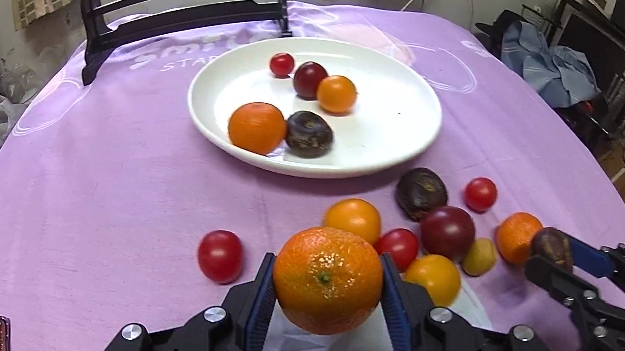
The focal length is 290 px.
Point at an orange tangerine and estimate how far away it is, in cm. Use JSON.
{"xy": [328, 280], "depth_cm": 9.6}
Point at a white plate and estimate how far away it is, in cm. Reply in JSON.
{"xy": [391, 146], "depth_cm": 25.9}
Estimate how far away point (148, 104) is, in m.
0.273
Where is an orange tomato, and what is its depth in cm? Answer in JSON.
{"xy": [337, 95], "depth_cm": 26.3}
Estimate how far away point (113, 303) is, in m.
0.143
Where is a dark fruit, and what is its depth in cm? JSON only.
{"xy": [309, 134], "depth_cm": 22.4}
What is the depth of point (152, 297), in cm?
15.3
